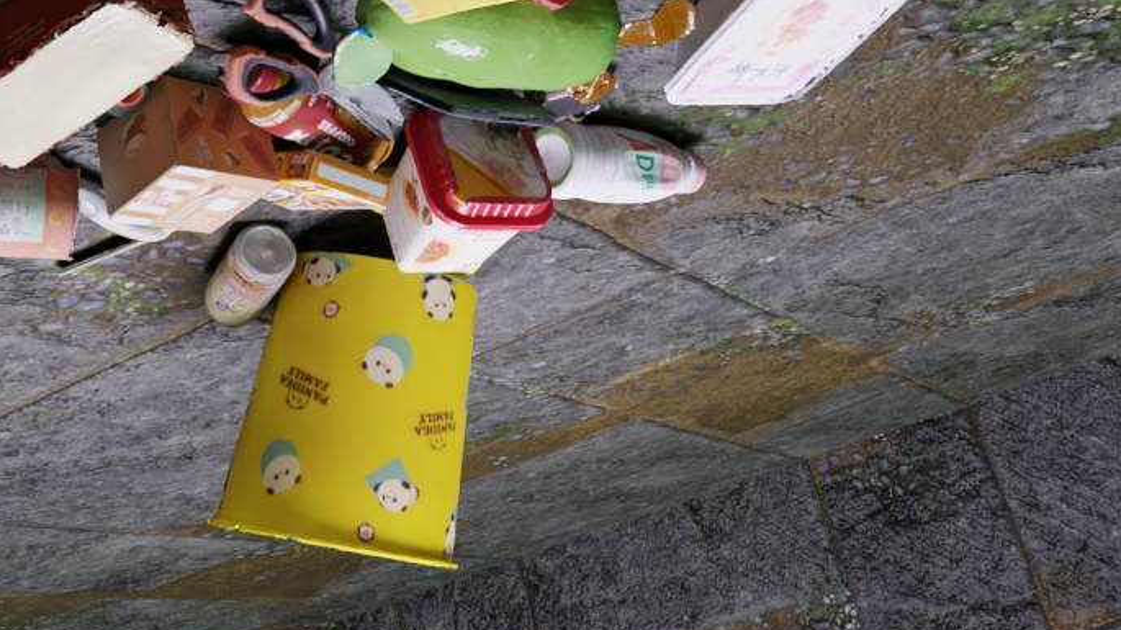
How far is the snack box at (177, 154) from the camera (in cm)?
112.3
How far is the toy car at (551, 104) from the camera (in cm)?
122.2
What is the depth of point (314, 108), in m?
1.090
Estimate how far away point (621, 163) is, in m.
1.311
